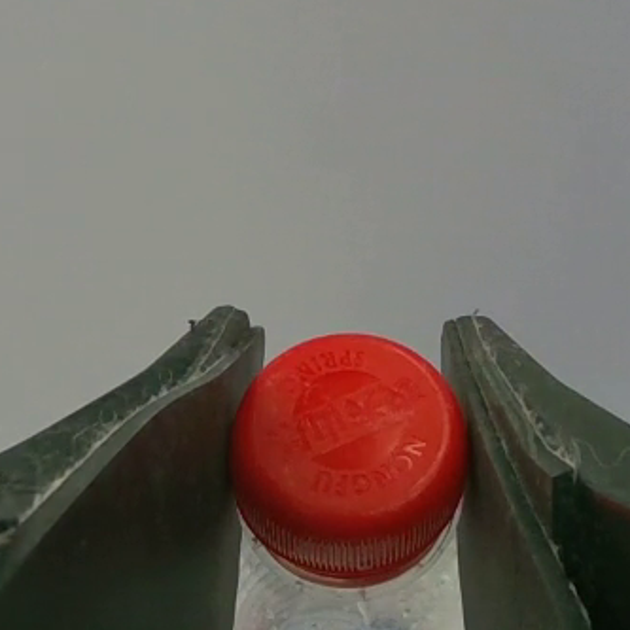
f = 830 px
Does the width of the red cap at (347, 426) exceed 0.05 m?
No
What distance is the red cap at (347, 426) from the camera at (m)?
About 0.108 m
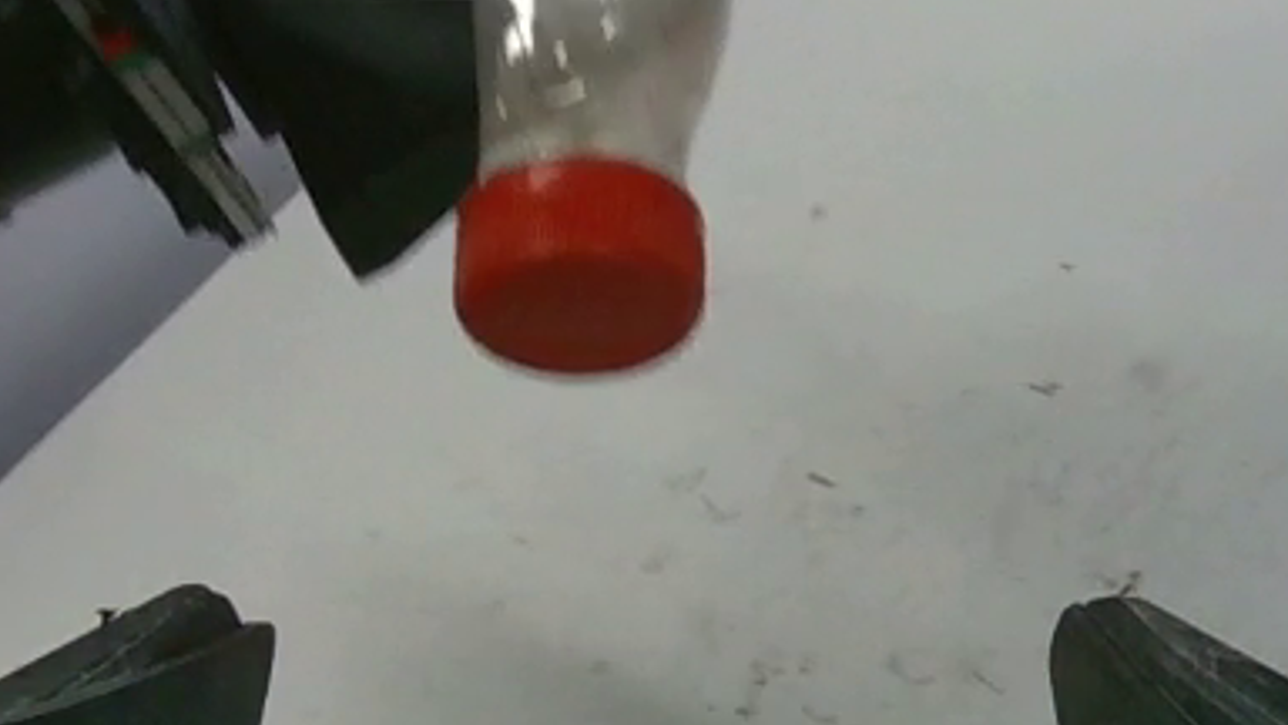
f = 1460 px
What distance is the red cap at (581, 233) from the camera at (m)?
About 0.219 m
